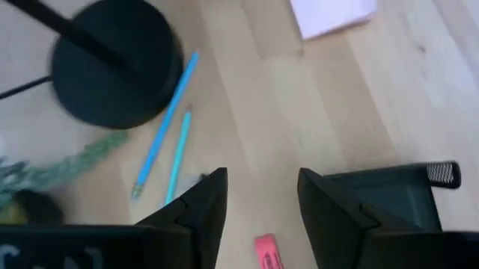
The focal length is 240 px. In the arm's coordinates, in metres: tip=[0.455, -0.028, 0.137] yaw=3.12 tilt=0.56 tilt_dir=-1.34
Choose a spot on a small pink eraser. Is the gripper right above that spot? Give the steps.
Small pink eraser: pixel (267, 250)
Where the gripper would land: (274, 182)
Error right in the image ≈ -0.009 m
Error up in the image ≈ -0.066 m
Image right, in the arm's axes = (cos(yaw), sin(yaw)) = (cos(3.12), sin(3.12)) = (-1.000, 0.022)
Image up, in the arm's axes = (-sin(yaw), cos(yaw)) = (-0.022, -1.000)
Move = error right × image right + error up × image up = -0.009 × (-1.000, 0.022) + (-0.066) × (-0.022, -1.000) = (0.010, 0.066) m
Goal = tip + move = (0.455, -0.028) + (0.010, 0.066) = (0.465, 0.038) m
Length of the move = √(0.010² + 0.066²) = 0.067 m
Lined up (within 0.02 m)? 0.067 ≥ 0.02, so no
